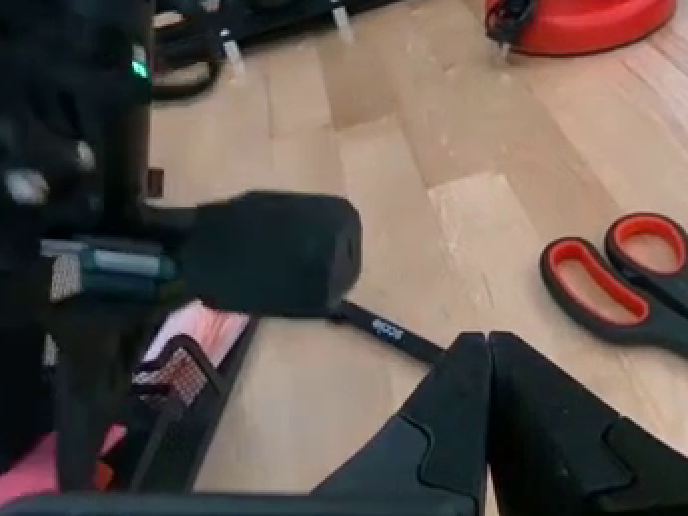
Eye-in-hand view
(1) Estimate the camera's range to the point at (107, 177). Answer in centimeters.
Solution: Roughly 18.8 centimeters.
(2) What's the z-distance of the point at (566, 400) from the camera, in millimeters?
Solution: Looks like 76 millimeters.
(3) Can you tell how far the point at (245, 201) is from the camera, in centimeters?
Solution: Around 18.0 centimeters.
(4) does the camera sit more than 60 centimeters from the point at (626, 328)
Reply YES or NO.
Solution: NO
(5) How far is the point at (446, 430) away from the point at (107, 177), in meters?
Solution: My estimate is 0.147 meters.
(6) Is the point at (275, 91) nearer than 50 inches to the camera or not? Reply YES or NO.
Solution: YES
